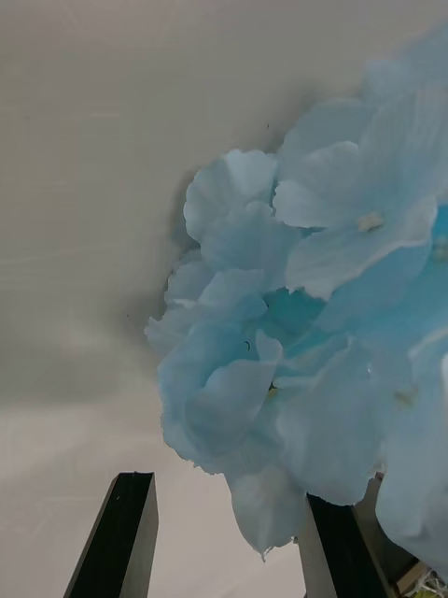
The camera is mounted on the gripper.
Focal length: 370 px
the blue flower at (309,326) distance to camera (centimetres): 8
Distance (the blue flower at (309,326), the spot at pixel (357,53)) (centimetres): 9
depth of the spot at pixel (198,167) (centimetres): 10
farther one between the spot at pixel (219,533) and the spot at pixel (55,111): spot at pixel (219,533)
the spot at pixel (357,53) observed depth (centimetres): 12
